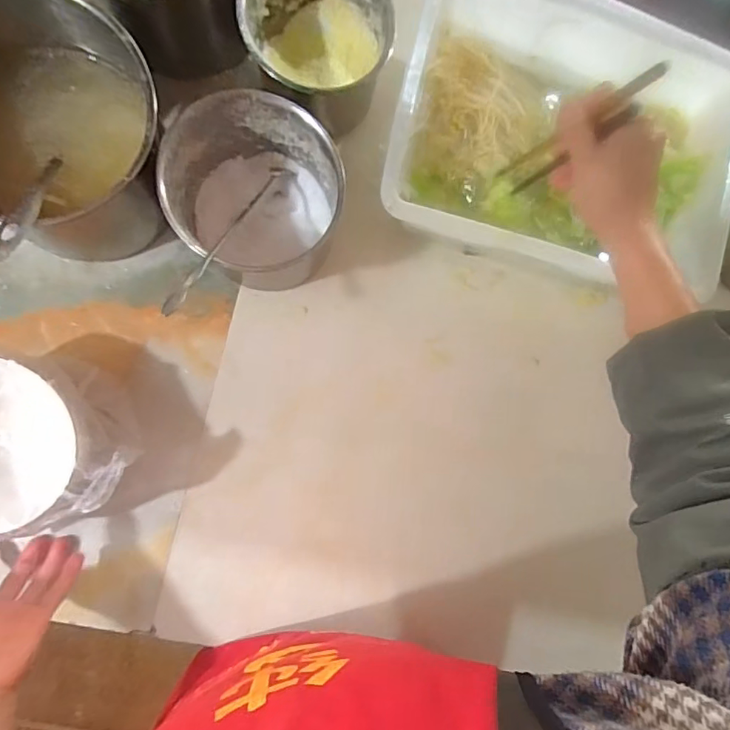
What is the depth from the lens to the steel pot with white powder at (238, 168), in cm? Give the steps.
Edge pixels: (253, 89), (253, 289)
Real span across the view ≈ 19.7 cm
Span in pixels = 289 − 89 = 200 px
Focal length ≈ 500 px
Depth = focal length × real span ÷ span in pixels = 500 × 19.7 ÷ 200 = 49.2 cm
